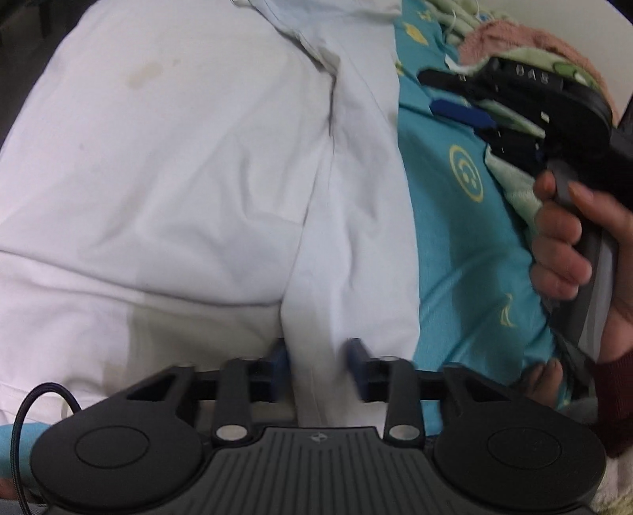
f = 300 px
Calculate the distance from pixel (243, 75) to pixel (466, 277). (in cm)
26.7
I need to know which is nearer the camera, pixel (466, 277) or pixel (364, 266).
pixel (364, 266)
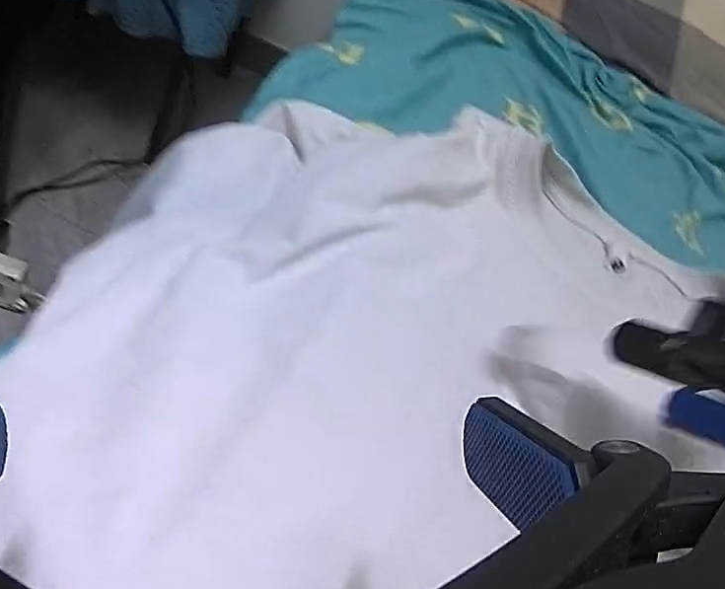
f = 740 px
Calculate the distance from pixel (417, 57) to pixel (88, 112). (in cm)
65.6
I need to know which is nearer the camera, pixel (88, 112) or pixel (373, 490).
pixel (373, 490)
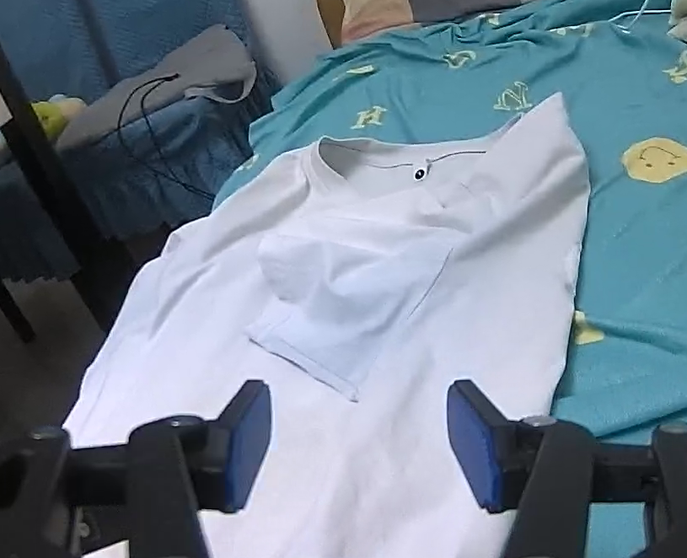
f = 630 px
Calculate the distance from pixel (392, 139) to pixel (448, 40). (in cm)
27.8
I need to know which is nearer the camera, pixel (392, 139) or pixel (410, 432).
pixel (410, 432)
